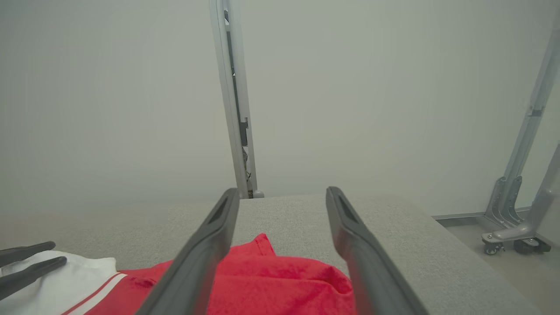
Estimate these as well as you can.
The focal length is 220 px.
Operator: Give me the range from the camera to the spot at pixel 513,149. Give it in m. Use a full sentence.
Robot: From where the picture was taken, the spot at pixel 513,149 is about 0.735 m away.
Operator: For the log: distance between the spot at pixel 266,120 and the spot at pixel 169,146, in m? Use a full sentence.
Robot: As the crow flies, the spot at pixel 266,120 to the spot at pixel 169,146 is 0.321 m.
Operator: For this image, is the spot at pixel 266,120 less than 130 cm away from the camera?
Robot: Yes.
